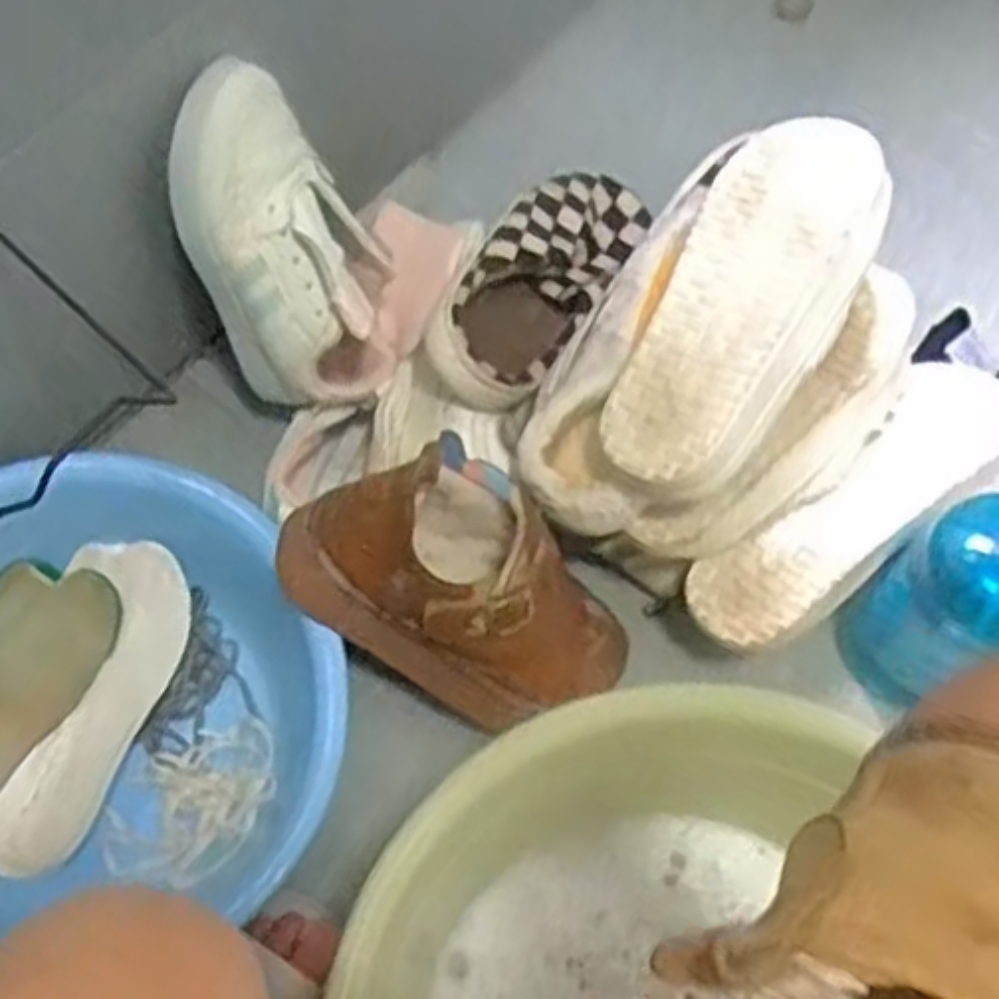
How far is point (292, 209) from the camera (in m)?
0.730
